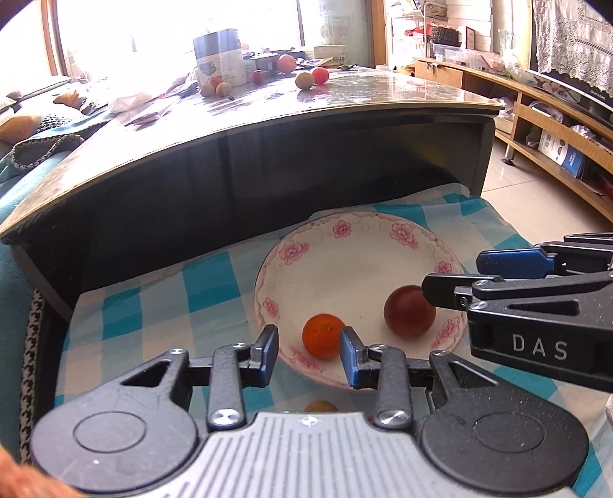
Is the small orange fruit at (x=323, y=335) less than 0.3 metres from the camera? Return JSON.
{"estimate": true}
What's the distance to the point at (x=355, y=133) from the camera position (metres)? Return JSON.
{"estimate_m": 0.258}
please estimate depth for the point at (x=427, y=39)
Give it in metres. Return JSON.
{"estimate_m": 1.290}
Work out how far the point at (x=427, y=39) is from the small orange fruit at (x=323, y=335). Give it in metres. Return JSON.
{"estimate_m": 2.023}
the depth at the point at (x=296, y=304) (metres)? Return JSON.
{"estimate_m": 0.250}
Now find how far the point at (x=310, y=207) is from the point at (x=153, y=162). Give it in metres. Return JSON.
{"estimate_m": 0.170}
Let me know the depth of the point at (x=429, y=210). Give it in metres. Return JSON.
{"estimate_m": 0.310}
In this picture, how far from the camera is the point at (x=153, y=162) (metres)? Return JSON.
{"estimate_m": 0.208}
